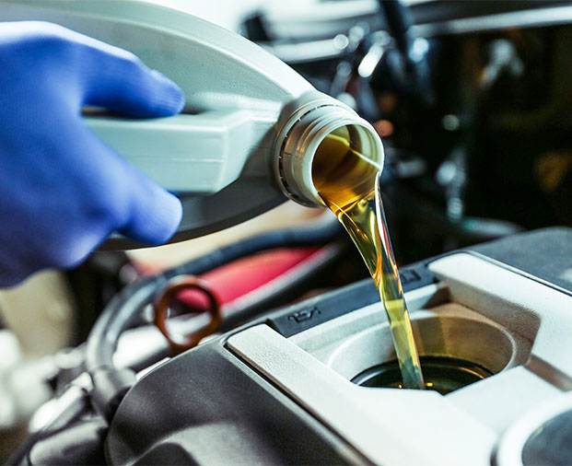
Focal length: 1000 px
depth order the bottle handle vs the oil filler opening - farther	oil filler opening
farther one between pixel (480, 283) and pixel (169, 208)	pixel (480, 283)
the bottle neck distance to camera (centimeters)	46.3
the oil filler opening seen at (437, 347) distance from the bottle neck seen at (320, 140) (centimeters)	14.8
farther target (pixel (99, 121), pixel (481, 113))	pixel (481, 113)
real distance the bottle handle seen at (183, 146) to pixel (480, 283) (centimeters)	18.3
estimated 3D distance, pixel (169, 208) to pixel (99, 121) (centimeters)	5.2
